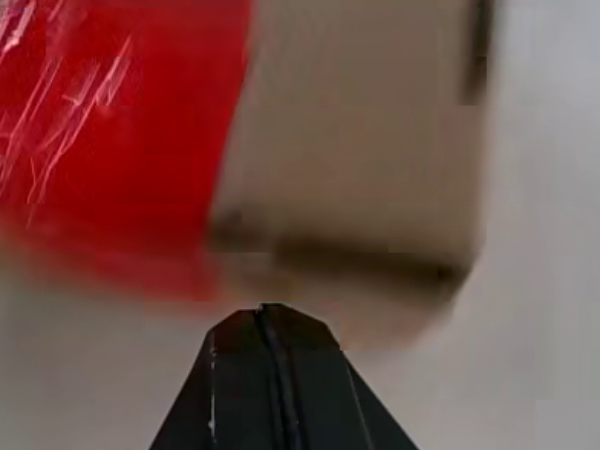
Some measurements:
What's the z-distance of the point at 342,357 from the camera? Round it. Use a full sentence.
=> The point at 342,357 sits 3 in from the camera.
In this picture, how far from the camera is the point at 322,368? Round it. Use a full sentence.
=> In this image, the depth of the point at 322,368 is roughly 3 in.
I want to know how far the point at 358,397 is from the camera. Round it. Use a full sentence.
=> Looking through the camera, the point at 358,397 is about 3 in away.
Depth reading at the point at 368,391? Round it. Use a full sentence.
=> From the look of it, the point at 368,391 is 3 in from the camera.
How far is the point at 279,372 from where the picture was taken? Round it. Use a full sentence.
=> From where the picture was taken, the point at 279,372 is about 3 in away.
